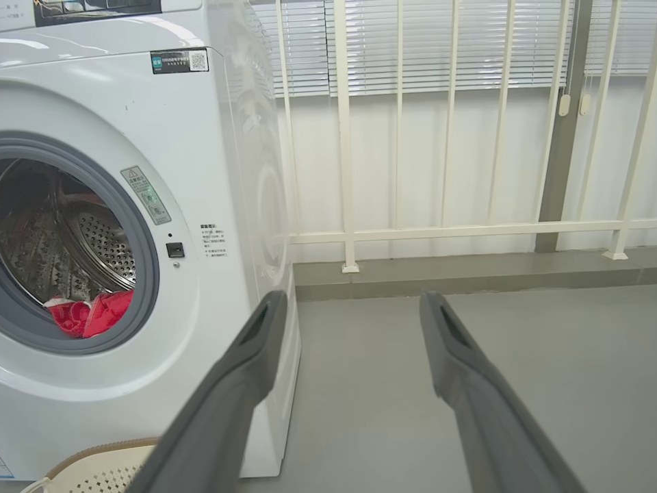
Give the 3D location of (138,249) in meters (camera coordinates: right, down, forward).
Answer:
(-0.274, 0.005, 0.492)

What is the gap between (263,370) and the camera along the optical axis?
0.272ft

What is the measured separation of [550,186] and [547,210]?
109 mm

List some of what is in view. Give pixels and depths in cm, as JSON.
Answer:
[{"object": "white railing", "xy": [449, 138], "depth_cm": 137.7}]

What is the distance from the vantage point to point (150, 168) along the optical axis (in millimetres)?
457

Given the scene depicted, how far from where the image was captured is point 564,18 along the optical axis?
122.4cm

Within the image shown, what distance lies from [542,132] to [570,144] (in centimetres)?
13.9

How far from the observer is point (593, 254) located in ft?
4.89

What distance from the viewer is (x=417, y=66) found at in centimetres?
135.5

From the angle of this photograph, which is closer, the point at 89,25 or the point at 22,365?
the point at 89,25

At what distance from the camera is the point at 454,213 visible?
152.8cm

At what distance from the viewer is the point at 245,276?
49.0 cm

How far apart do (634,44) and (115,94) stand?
1.74 meters

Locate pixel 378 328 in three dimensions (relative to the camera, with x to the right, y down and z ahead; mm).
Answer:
(171, 287, 1149)

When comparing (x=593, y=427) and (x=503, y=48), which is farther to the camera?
(x=503, y=48)

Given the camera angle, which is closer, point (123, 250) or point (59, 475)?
point (59, 475)

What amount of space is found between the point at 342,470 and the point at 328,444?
0.07 m

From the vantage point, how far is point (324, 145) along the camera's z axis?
149.1 centimetres
